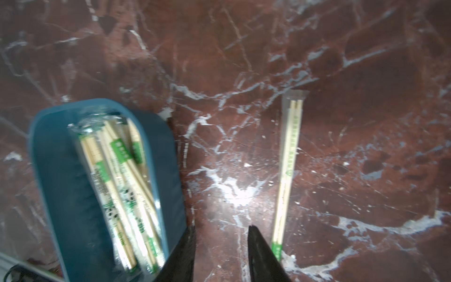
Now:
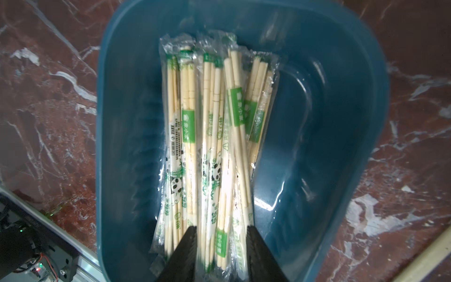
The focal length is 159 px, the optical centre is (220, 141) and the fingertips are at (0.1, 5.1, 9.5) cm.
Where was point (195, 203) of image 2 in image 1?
[126, 221]
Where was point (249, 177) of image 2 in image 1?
[151, 191]
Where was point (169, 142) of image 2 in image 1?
[95, 185]
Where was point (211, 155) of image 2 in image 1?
[122, 185]
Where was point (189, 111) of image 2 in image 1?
[99, 162]
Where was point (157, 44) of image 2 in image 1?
[65, 131]
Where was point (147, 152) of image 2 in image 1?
[91, 196]
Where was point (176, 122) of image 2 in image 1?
[97, 171]
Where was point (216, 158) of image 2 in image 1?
[125, 186]
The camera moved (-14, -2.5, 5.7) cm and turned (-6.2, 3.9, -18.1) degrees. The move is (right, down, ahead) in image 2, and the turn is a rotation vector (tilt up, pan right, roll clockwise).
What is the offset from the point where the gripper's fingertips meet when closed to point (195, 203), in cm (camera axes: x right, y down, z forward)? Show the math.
Match in image 1: (126, 221)
Lens distortion: small
Corrected for the turn = (126, 221) rotated by (6.2, -3.9, 18.1) degrees = (97, 170)
Shift in x = 97 − 195 = -98 px
Pixels from centre = 97 − 220 = -123 px
Depth = (focal length × move right − pixels from centre × move ahead) / shift = (159 × (-14) − (-123) × 5.7) / (-98) = (-2226 − (-701.1)) / (-98) = -1524.9 / (-98) = 15.6 cm
Right of the camera ≈ -2.5 cm
Down from the camera ≈ 5.7 cm
From the fingertips = (right, down, depth) − fingertips = (-2.5, 5.7, 15.6) − (0.1, 5.1, 9.5) = (-2.6, 0.6, 6.1) cm
Would the fingertips close on that exact spot? no
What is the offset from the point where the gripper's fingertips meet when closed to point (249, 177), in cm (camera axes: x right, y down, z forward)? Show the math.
Match in image 1: (151, 191)
Lens distortion: small
Corrected for the turn = (151, 191) rotated by (6.2, -3.9, 18.1) degrees = (130, 149)
Shift in x = 130 − 249 = -119 px
Pixels from centre = 130 − 220 = -90 px
Depth = (focal length × move right − pixels from centre × move ahead) / shift = (159 × (-14) − (-90) × 5.7) / (-119) = (-2226 − (-513)) / (-119) = -1713 / (-119) = 14.4 cm
Right of the camera ≈ 2.7 cm
Down from the camera ≈ 3.1 cm
From the fingertips = (right, down, depth) − fingertips = (2.7, 3.1, 14.4) − (0.1, 5.1, 9.5) = (2.6, -2.0, 4.9) cm
Would the fingertips close on that exact spot? no
